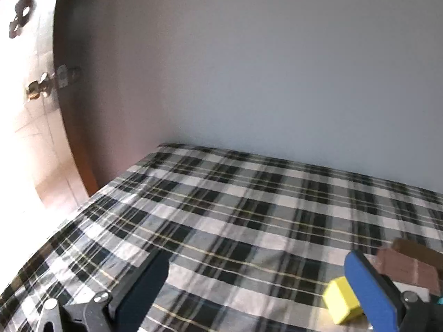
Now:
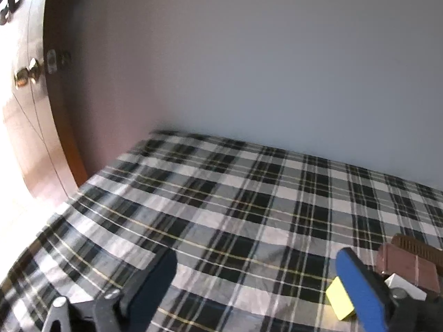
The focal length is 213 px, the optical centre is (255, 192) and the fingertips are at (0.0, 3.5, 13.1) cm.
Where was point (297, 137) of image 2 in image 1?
[298, 145]
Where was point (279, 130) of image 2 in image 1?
[281, 141]
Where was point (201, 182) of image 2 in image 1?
[205, 192]
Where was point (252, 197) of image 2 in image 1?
[253, 205]
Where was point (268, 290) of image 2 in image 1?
[264, 292]
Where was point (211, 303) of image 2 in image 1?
[209, 303]
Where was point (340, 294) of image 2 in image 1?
[337, 298]
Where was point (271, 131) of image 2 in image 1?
[273, 140]
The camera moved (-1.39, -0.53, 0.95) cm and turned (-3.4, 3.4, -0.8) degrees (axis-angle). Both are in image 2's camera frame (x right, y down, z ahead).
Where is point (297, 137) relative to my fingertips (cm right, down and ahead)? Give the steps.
In image 1: (298, 145)
Lens distortion: too large to triangulate
Estimated depth ≈ 33.0 cm
Right of the camera ≈ 6.7 cm
Down from the camera ≈ -8.9 cm
From the fingertips = (right, down, depth) - fingertips = (6.7, -8.9, 33.0) - (0.0, 3.5, 13.1) = (6.7, -12.4, 19.9) cm
Between the fingers? no
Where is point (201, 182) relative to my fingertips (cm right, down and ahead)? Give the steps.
In image 1: (205, 192)
Lens distortion: too large to triangulate
Estimated depth ≈ 26.1 cm
Right of the camera = (x - centre x) × depth / focal length = (201 - 255) × 26.1 / 213 = -6.6 cm
Down from the camera = (y - centre y) × depth / focal length = (182 - 192) × 26.1 / 213 = -1.2 cm
From the fingertips = (right, down, depth) - fingertips = (-6.6, -1.2, 26.1) - (0.0, 3.5, 13.1) = (-6.6, -4.7, 13.0) cm
Between the fingers? no
